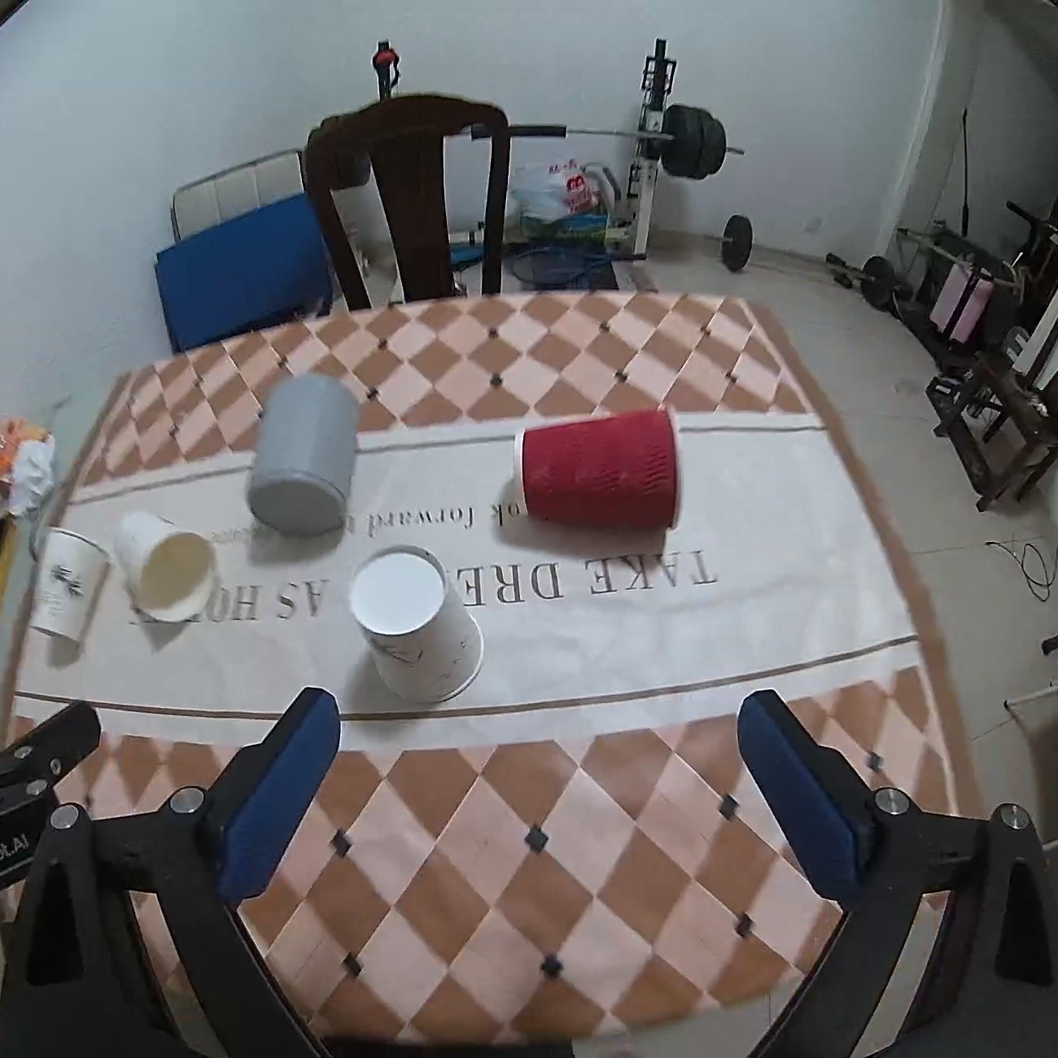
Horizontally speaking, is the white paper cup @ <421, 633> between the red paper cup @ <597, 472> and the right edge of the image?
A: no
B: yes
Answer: A
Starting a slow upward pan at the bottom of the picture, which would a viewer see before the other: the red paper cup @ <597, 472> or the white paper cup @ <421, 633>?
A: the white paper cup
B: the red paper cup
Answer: A
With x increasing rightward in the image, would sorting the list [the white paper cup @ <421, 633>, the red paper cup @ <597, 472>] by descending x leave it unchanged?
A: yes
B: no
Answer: B
